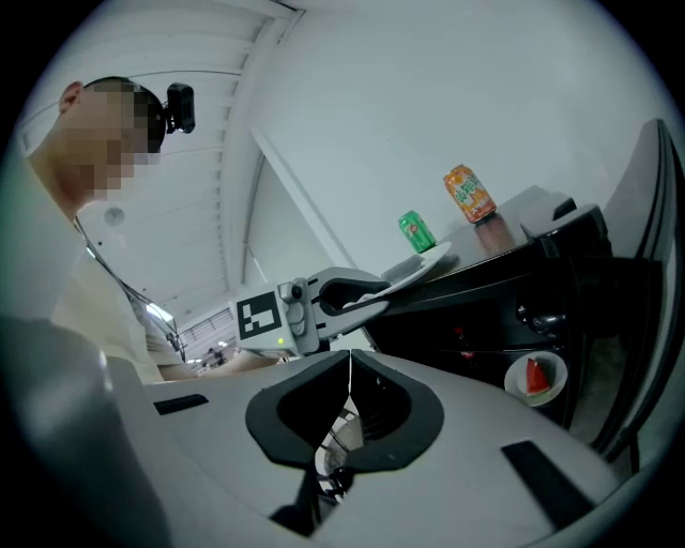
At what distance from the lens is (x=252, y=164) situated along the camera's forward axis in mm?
1288

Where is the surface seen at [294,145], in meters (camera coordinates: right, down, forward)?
(-0.299, -0.712, 0.736)

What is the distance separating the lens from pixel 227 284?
11.017ft

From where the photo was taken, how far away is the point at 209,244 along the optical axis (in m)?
2.109

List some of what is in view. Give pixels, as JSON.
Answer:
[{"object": "red slice", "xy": [532, 378]}]

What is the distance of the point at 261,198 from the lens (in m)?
1.478

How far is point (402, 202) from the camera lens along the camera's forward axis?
1.738 ft

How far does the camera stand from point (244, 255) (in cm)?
252.8

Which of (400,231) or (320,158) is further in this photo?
(320,158)

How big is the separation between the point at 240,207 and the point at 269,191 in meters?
0.673

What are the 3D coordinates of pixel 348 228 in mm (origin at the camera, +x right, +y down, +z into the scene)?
(-1, -205, 730)

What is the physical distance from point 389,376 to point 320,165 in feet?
2.801

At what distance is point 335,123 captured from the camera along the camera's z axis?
0.550 metres

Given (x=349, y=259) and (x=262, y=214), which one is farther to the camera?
(x=262, y=214)

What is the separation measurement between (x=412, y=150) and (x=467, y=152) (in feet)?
0.567

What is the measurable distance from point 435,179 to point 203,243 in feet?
9.787

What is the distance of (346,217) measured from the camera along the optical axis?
0.715 meters
